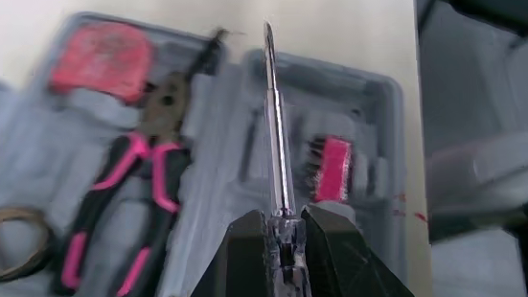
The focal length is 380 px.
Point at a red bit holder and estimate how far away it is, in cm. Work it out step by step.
Pixel: (106, 58)
Endpoints: (62, 53), (149, 67)
Size in pixels = sqrt((149 - 62)^2 + (67 - 53)^2) = 88 px
Actual size: about 5.7 cm
Depth = focal length * actual size / size in pixels = 380 * 5.7 / 88 = 24.6 cm
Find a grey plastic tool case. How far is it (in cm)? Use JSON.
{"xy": [49, 139], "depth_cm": 22.6}
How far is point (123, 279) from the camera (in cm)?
19.2
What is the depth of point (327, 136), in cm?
24.4
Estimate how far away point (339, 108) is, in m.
0.266
